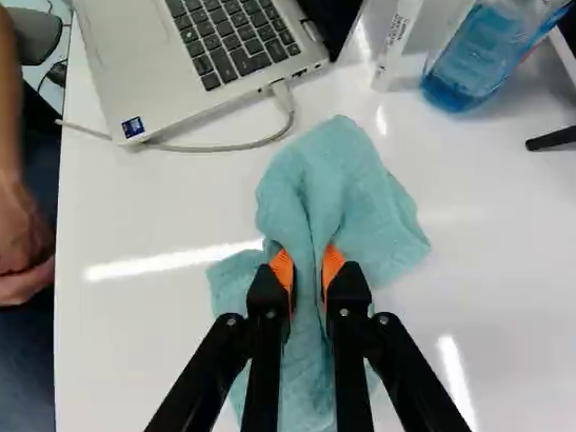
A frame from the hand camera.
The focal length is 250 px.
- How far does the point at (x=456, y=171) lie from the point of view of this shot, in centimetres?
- 22.3 centimeters
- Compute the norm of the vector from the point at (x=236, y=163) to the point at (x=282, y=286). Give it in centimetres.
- 14.7 centimeters
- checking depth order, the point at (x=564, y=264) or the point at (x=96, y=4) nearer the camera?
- the point at (x=564, y=264)
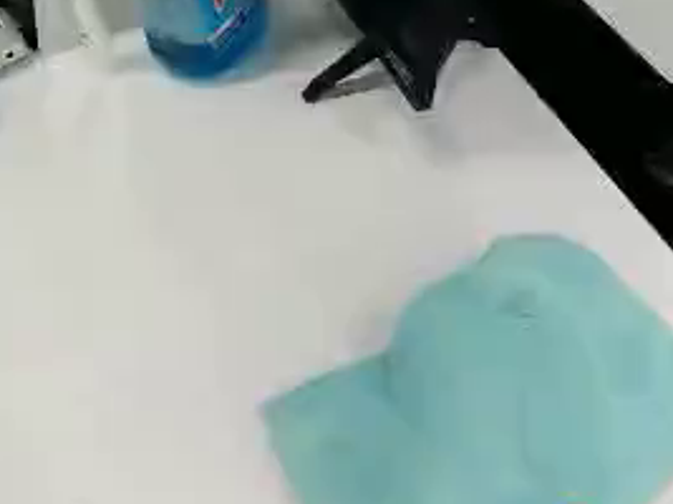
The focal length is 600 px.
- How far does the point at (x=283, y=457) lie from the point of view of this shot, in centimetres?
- 29.9 centimeters
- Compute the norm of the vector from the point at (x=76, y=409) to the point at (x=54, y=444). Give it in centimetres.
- 2.3 centimeters
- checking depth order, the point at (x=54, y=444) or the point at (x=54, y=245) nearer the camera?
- the point at (x=54, y=444)
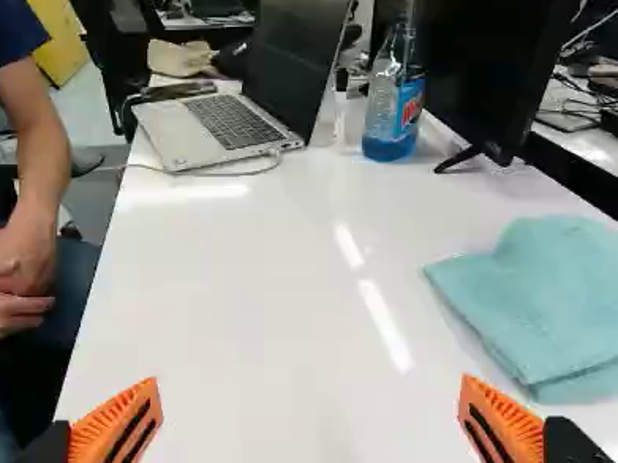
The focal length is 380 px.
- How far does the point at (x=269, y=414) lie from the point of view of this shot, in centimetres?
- 24.2 centimeters
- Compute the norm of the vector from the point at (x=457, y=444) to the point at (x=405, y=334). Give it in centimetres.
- 9.9 centimeters
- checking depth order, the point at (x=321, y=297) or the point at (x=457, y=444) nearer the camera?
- the point at (x=457, y=444)
